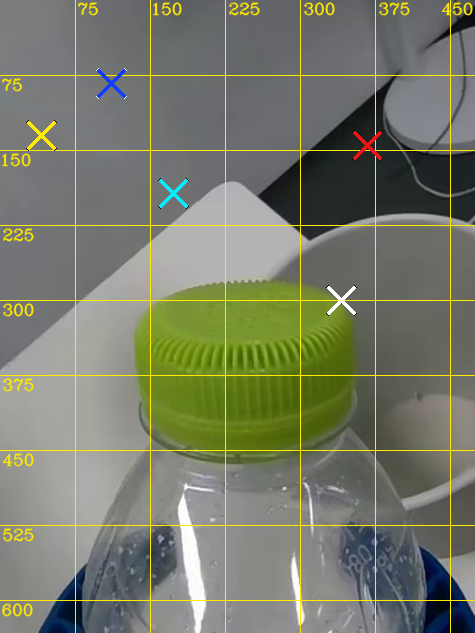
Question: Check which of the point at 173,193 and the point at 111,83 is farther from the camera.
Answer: The point at 173,193.

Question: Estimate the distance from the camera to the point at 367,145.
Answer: 1.92 m.

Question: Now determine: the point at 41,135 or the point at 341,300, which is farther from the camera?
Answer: The point at 41,135.

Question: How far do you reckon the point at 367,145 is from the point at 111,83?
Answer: 0.86 m.

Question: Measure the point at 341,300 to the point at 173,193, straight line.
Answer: 1.47 m.

